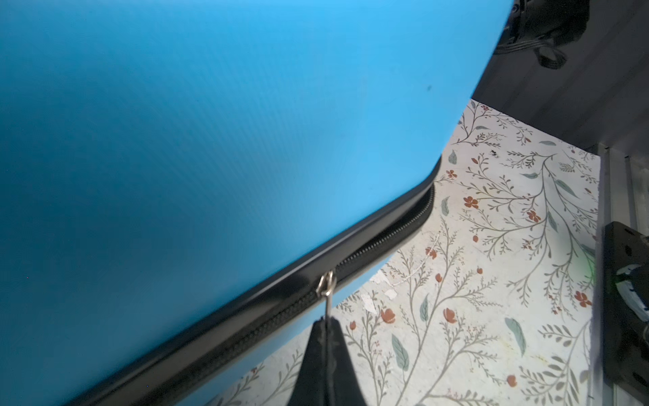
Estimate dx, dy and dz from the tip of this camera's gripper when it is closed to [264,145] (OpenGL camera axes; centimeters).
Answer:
(-1.2, 6.2, 4.6)

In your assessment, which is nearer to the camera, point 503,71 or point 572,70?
point 572,70

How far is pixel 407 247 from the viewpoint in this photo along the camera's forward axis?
0.239 m

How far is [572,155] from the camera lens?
366 mm

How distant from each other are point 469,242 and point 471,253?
12mm

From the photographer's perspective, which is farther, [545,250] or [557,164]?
[557,164]

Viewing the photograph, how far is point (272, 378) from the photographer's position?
164mm

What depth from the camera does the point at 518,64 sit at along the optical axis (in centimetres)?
42.4

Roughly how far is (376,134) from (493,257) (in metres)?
0.256

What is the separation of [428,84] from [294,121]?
0.039 meters

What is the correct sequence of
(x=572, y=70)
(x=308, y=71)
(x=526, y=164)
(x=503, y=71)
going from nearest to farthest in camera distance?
1. (x=308, y=71)
2. (x=526, y=164)
3. (x=572, y=70)
4. (x=503, y=71)

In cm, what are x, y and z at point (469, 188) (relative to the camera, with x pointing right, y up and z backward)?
(18.9, 1.7, -29.8)

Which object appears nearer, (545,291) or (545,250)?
(545,291)

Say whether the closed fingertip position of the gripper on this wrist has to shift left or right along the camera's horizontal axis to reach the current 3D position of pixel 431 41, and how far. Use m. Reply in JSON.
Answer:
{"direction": "right", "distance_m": 0.026}

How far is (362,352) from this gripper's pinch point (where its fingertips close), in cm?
10.9

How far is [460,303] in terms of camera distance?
211 millimetres

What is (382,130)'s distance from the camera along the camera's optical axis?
2.42 inches

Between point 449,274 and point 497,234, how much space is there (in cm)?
8.8

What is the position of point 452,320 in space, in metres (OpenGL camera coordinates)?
(0.113, -0.097, -0.201)

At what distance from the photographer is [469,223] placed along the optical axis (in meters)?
0.265

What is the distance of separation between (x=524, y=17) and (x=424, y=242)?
0.204 metres

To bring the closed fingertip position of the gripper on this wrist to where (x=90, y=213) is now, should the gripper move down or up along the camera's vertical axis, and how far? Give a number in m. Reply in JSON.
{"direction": "up", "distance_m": 0.049}

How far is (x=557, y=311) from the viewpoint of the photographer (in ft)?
0.709

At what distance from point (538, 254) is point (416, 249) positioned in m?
0.141

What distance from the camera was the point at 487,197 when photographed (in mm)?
293

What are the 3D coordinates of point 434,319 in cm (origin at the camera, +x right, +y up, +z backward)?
(9.7, -9.5, -20.0)

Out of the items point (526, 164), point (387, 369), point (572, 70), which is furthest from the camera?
point (572, 70)
